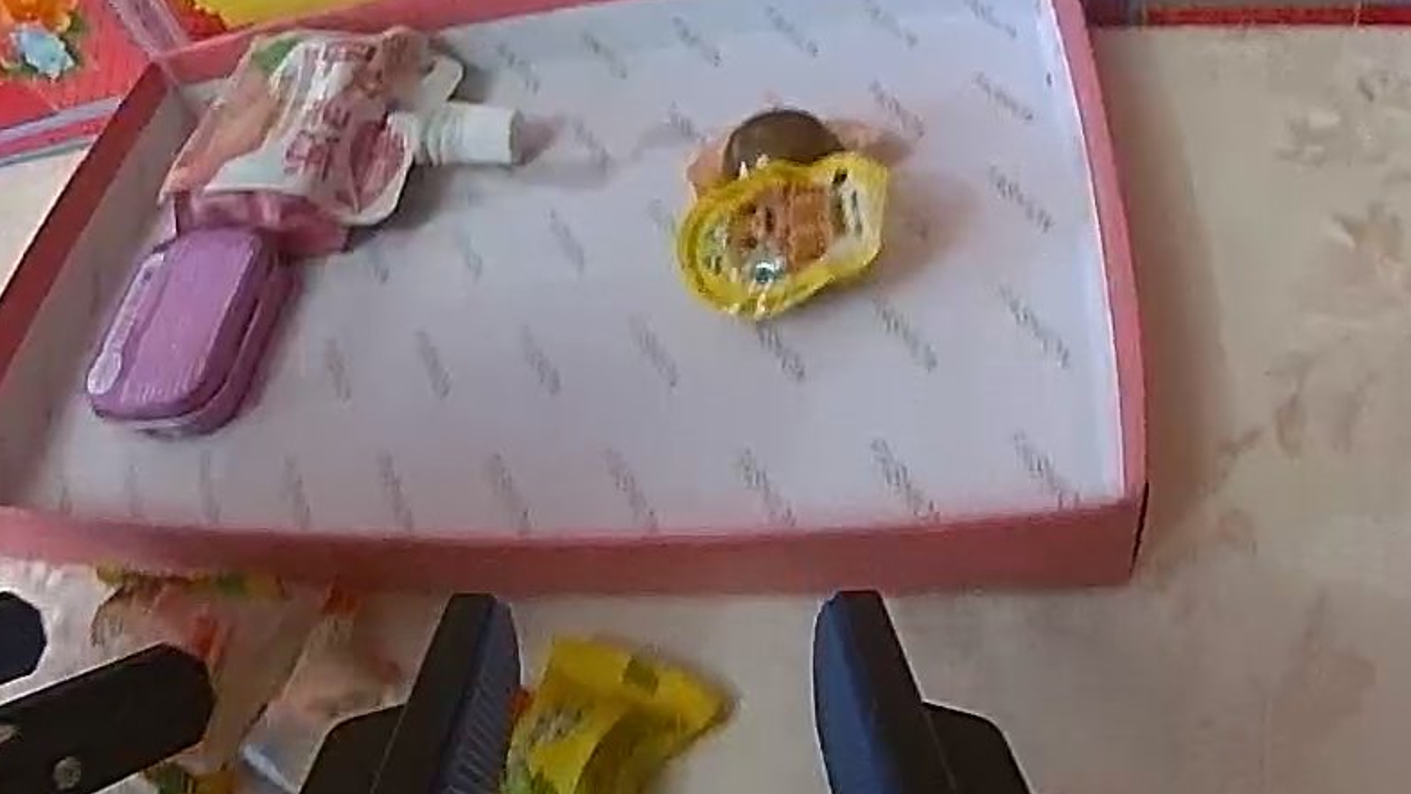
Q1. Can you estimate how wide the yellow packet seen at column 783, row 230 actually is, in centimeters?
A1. 4.6 centimetres

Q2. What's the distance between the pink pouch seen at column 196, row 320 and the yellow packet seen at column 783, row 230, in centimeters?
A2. 14.7 centimetres

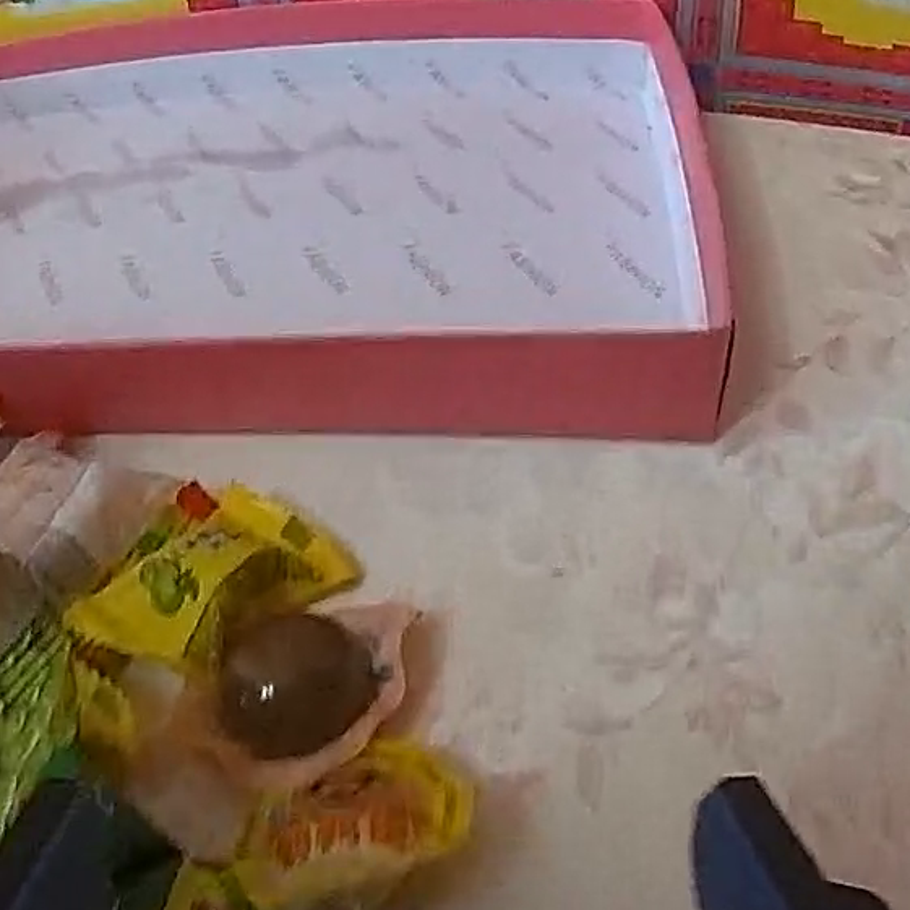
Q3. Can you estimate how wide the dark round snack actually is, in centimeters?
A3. 2.8 centimetres

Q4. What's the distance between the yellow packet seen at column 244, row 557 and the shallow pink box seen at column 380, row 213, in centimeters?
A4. 13.3 centimetres

